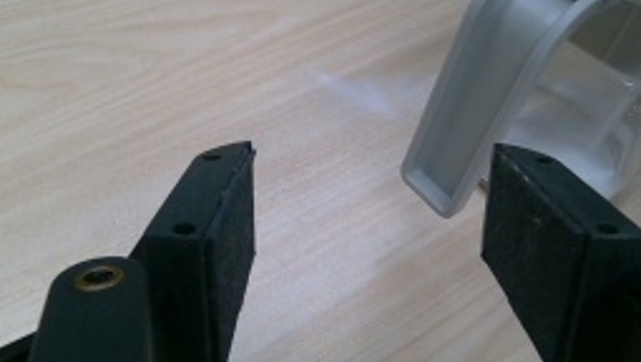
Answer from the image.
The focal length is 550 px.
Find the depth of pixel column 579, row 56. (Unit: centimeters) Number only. 14.1
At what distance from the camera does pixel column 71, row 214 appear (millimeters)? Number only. 175
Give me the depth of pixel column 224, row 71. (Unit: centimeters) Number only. 22.4
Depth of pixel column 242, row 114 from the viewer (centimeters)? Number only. 21.0
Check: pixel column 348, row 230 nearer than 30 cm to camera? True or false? True.
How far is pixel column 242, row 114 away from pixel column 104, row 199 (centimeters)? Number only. 6.0
